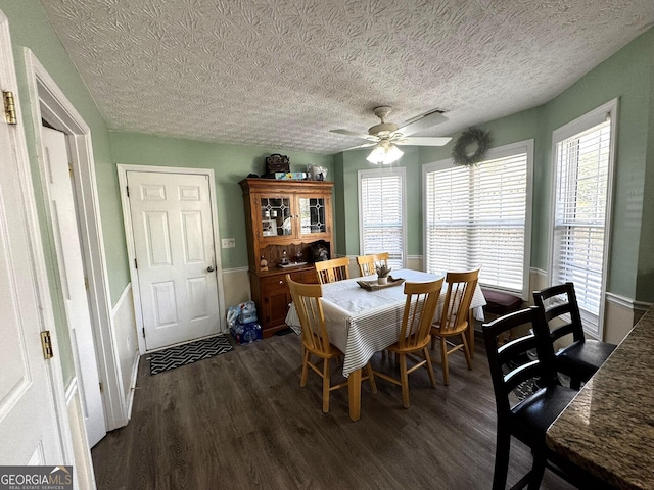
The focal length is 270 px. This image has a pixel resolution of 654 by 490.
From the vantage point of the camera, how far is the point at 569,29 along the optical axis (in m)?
1.52

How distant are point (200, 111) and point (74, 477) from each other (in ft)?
8.30

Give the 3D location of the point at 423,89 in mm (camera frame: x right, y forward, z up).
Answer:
(788, 2170, 1272)

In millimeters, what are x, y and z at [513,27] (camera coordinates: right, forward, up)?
(1034, 1474, 1210)

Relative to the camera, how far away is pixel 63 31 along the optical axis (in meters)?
1.35

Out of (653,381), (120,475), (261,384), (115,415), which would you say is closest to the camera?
(653,381)

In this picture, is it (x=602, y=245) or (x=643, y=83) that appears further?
(x=602, y=245)

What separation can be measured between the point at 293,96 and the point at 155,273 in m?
2.48

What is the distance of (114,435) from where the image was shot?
1873mm

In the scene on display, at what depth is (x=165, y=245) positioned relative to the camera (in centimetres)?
311

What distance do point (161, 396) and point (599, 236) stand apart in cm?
381

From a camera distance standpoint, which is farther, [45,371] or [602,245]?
[602,245]

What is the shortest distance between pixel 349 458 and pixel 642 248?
89.8 inches

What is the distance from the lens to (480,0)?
1280 millimetres

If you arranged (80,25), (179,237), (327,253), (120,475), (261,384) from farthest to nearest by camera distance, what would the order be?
(327,253), (179,237), (261,384), (120,475), (80,25)

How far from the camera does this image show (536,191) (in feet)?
9.13

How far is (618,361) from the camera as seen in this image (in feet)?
3.06

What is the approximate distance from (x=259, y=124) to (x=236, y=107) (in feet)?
1.39

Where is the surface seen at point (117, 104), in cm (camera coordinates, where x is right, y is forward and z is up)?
(-175, 222, 117)

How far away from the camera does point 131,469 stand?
1.60 meters

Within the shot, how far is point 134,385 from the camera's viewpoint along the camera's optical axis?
243 cm

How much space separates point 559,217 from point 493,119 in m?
1.31

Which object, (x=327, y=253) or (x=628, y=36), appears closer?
(x=628, y=36)
